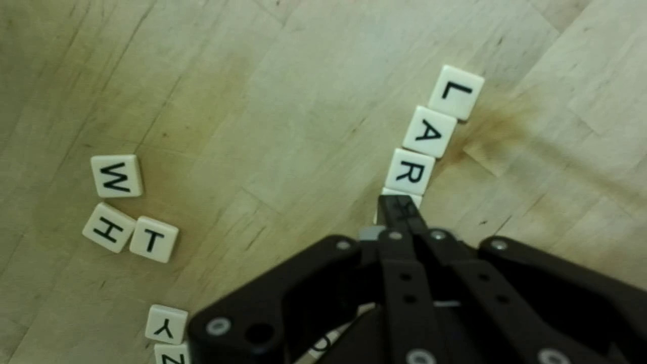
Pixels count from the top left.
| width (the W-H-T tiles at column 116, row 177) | 20mm |
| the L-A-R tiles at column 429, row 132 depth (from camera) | 161mm |
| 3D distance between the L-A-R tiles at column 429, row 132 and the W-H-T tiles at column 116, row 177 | 139mm |
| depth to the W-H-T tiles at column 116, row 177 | 164mm |
